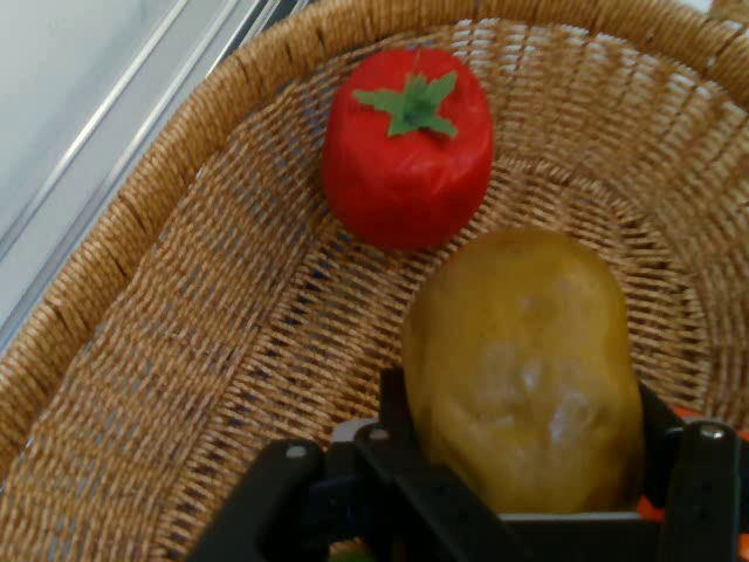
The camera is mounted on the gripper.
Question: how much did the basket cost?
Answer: can't tell from the photo

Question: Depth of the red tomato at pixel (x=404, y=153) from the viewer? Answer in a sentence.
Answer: From the viewpoint of this photo, the red tomato at pixel (x=404, y=153) is 25.6 centimetres away.

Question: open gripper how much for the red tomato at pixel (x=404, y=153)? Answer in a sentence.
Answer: The red tomato at pixel (x=404, y=153) measures 6.5 centimetres across.

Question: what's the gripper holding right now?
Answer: a yellow-brown potato

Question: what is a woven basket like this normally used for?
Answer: it's normally used for holding or carrying things like fruit and vegetables.

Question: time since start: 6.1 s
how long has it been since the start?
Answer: 6.1 seconds

